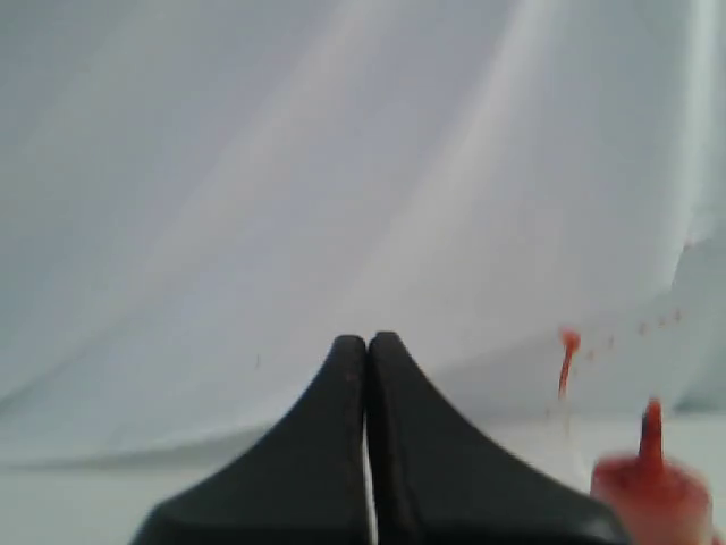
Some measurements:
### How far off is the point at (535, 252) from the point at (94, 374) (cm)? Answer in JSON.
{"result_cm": 50.2}

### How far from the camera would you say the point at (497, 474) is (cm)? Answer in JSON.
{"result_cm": 6.8}

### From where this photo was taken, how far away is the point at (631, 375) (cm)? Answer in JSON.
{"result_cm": 65.3}

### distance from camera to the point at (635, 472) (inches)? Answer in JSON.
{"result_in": 10.1}

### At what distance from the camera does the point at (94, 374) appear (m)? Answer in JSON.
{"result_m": 0.622}

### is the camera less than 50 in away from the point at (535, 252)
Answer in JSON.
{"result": true}

